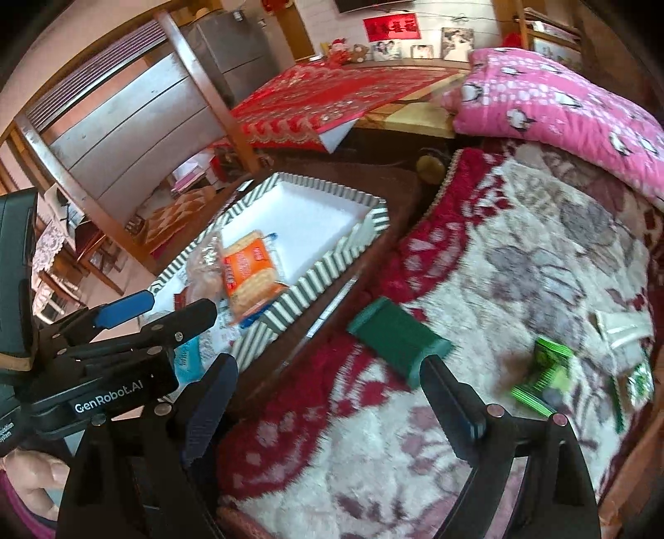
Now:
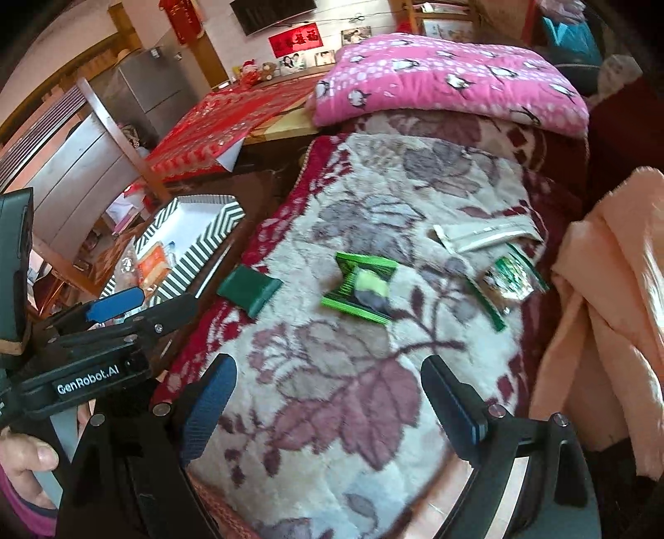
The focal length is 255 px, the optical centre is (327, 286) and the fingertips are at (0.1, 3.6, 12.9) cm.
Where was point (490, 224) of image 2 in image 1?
[632, 320]
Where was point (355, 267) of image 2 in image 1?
[555, 362]
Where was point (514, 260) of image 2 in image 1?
[646, 370]
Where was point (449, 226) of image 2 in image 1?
[606, 314]
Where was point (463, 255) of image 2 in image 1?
[613, 352]
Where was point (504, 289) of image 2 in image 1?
[634, 397]
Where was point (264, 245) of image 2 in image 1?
[417, 278]
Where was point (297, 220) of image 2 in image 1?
[467, 260]
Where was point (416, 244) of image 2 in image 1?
[585, 332]
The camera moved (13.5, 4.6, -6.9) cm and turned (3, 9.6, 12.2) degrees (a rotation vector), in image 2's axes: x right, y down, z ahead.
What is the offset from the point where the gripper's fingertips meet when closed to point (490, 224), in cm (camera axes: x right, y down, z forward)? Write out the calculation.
Same point in image 1: (632, 320)
Lens distortion: too large to triangulate
Depth ≈ 24.3 cm
Right of the camera ≈ 18.7 cm
Down from the camera ≈ -7.1 cm
Offset = (right, down, depth) - fingertips = (18.7, -7.1, 24.3) - (0.1, 3.6, 12.9) = (18.6, -10.7, 11.4) cm
Between the fingers? no
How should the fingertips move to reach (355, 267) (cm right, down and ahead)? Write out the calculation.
Same point in image 1: (555, 362)
Lens distortion: too large to triangulate
Depth ≈ 22.1 cm
Right of the camera = (x - centre x) · depth / focal length = (355 - 327) · 22.1 / 255 = 2.4 cm
Down from the camera = (y - centre y) · depth / focal length = (267 - 286) · 22.1 / 255 = -1.6 cm
Offset = (right, down, depth) - fingertips = (2.4, -1.6, 22.1) - (0.1, 3.6, 12.9) = (2.3, -5.2, 9.2) cm
Between the fingers? no
